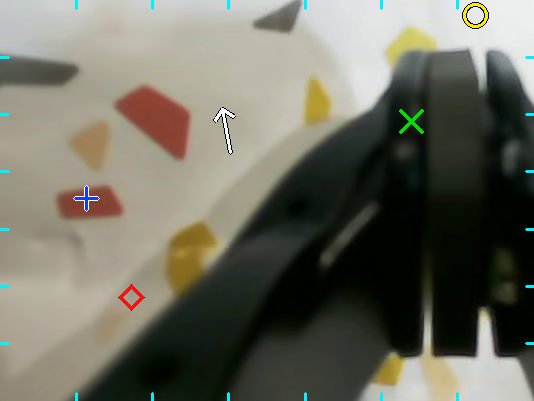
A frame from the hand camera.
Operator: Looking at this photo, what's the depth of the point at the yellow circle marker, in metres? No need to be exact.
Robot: Close to 0.14m.
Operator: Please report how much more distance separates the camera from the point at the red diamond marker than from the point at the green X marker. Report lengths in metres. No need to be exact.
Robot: Around 0.04m, I think.
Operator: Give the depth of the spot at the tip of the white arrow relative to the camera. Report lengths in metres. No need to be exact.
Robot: It's 0.14m away.
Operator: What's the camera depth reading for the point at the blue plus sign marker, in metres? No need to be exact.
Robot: Somewhere near 0.14m.
